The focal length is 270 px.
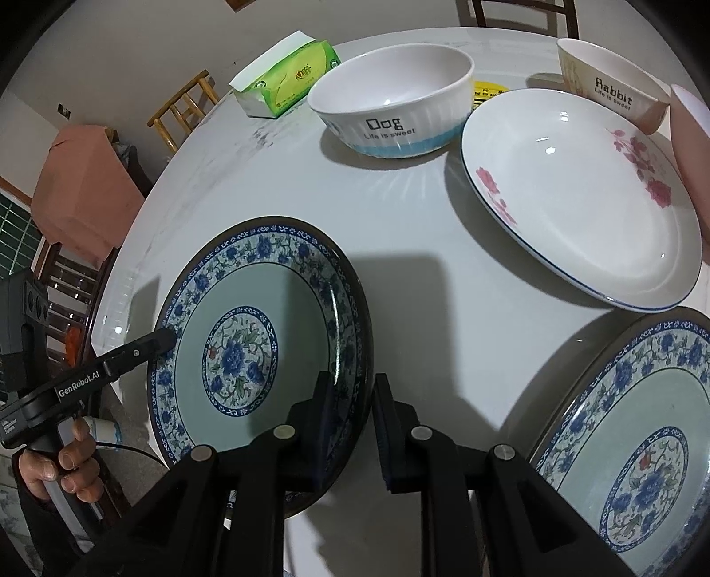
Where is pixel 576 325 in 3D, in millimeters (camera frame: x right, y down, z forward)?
(111, 9, 100)

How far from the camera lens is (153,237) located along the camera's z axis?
320 mm

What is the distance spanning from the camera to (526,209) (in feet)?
0.42

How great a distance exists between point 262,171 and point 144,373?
0.24 meters

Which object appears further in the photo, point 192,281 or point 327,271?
point 192,281

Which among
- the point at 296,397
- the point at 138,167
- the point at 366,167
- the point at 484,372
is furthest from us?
the point at 138,167

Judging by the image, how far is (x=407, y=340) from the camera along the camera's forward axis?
0.435ft

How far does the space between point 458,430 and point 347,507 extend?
7.0 centimetres

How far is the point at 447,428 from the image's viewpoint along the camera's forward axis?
0.11 m

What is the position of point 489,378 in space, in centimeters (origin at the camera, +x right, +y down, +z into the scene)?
(6.4, 3.3, 11.1)

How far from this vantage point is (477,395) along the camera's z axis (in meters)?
0.11

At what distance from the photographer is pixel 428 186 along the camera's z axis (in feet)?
0.52

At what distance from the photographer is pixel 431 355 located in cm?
12.6

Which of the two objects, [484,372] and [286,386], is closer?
[484,372]

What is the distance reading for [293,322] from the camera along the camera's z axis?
0.15m

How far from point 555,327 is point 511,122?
0.14m

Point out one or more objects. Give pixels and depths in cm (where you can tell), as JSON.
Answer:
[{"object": "white-and-blue bowl", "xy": [390, 107], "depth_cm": 11.0}, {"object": "yellow label", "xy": [488, 93]}, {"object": "cream bowl", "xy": [611, 84]}]
